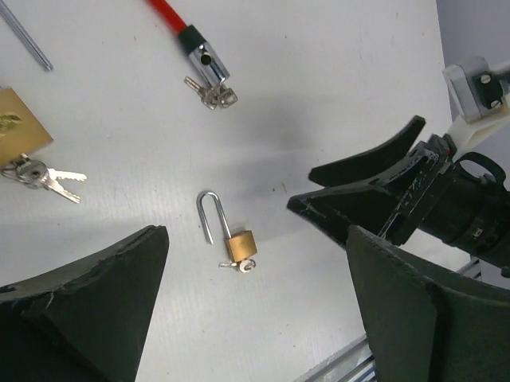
The lateral correction needed for the brass padlock at pixel column 24, row 134 is to the left.
In the pointing direction, the distance still to close between the jaws and the brass padlock at pixel column 24, row 134 is 9.2 centimetres.
